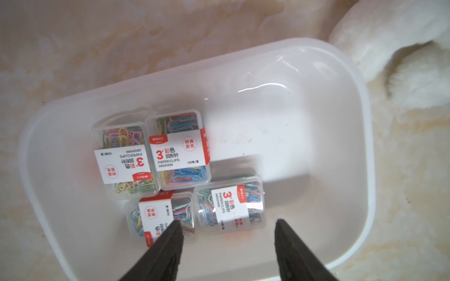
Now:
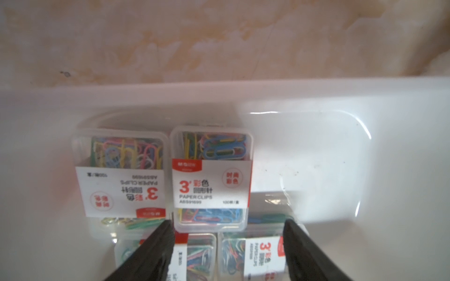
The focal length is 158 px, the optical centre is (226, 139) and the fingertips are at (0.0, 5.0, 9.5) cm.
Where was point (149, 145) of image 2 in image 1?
[135, 131]
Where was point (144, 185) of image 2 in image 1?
[134, 156]
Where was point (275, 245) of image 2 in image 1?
[234, 193]
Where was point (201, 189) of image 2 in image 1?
[170, 154]
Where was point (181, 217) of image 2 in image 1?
[164, 180]
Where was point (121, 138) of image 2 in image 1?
[117, 129]
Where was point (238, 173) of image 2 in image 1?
[192, 139]
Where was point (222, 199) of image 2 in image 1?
[186, 160]
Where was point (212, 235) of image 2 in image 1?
[190, 193]
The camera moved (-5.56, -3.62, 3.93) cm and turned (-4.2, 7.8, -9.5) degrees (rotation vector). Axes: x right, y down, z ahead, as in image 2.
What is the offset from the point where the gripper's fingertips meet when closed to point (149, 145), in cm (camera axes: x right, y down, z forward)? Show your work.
Match in image 1: (135, 131)
Lens distortion: small
Corrected for the turn = (135, 131) rotated by (4.2, -7.8, 9.5) degrees = (107, 100)
Parallax in y = 100 - 145 = -45 px
Pixels from centre = 100 - 139 = -39 px
Depth = (focal length · move down - pixels from centre · move ahead) / parallax = (158 · (-3.62) - (-39) · 3.93) / (-45) = (-571.96 - (-153.27)) / (-45) = -418.69 / (-45) = 9.3 cm
Right of the camera = (x - centre x) · depth / focal length = (149 - 226) · 9.3 / 158 = -4.5 cm
Down from the camera = (y - centre y) · depth / focal length = (145 - 139) · 9.3 / 158 = 0.4 cm
From the fingertips = (right, down, depth) - fingertips = (-4.5, 0.4, 9.3) - (0.0, 5.0, 9.5) = (-4.5, -4.6, -0.2) cm
Between the fingers? no
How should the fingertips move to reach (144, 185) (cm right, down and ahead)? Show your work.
Match in image 1: (134, 156)
Lens distortion: small
Corrected for the turn = (134, 156) rotated by (4.2, -7.8, 9.5) degrees = (102, 127)
Parallax in y = 127 - 185 = -58 px
Pixels from centre = 127 - 139 = -12 px
Depth = (focal length · move down - pixels from centre · move ahead) / parallax = (158 · (-3.62) - (-12) · 3.93) / (-58) = (-571.96 - (-47.16)) / (-58) = -524.8 / (-58) = 9.0 cm
Right of the camera = (x - centre x) · depth / focal length = (144 - 226) · 9.0 / 158 = -4.7 cm
Down from the camera = (y - centre y) · depth / focal length = (185 - 139) · 9.0 / 158 = 2.6 cm
From the fingertips = (right, down, depth) - fingertips = (-4.7, 2.6, 9.0) - (0.0, 5.0, 9.5) = (-4.7, -2.4, -0.5) cm
Between the fingers? no
